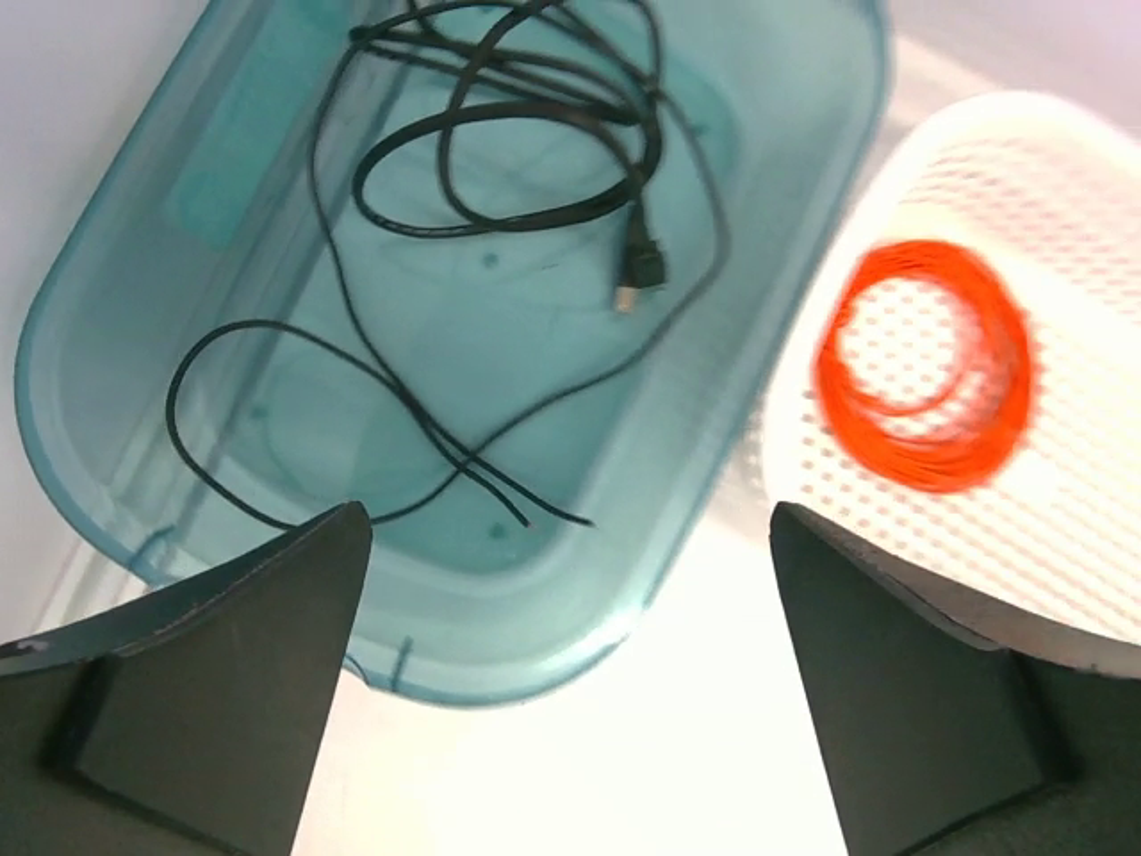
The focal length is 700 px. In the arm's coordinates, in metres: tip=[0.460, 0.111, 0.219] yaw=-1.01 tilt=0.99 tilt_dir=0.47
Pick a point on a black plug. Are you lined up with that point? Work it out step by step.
Black plug: at (644, 259)
Spot straight below the gripper: (517, 513)
Error right in the image ≈ 0.060 m
Error up in the image ≈ 0.123 m
Image right, in the arm's axes = (cos(yaw), sin(yaw)) = (cos(-1.01), sin(-1.01)) = (0.532, -0.847)
Image up, in the arm's axes = (-sin(yaw), cos(yaw)) = (0.847, 0.532)
Move = error right × image right + error up × image up = 0.060 × (0.532, -0.847) + 0.123 × (0.847, 0.532) = (0.136, 0.015) m
Target = tip + move = (0.460, 0.111) + (0.136, 0.015) = (0.596, 0.126) m
Distance to move = √(0.136² + 0.015²) = 0.137 m
Lined up (within 0.02 m)? 0.137 ≥ 0.02, so no
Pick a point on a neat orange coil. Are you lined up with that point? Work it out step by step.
Neat orange coil: at (949, 459)
Spot straight below the gripper: (517, 513)
Error right in the image ≈ 0.228 m
Error up in the image ≈ 0.028 m
Image right, in the arm's axes = (cos(yaw), sin(yaw)) = (cos(-1.01), sin(-1.01)) = (0.532, -0.847)
Image up, in the arm's axes = (-sin(yaw), cos(yaw)) = (0.847, 0.532)
Move = error right × image right + error up × image up = 0.228 × (0.532, -0.847) + 0.028 × (0.847, 0.532) = (0.145, -0.178) m
Target = tip + move = (0.460, 0.111) + (0.145, -0.178) = (0.605, -0.067) m
Distance to move = √(0.145² + (-0.178)²) = 0.230 m
Lined up (within 0.02 m)? 0.230 ≥ 0.02, so no
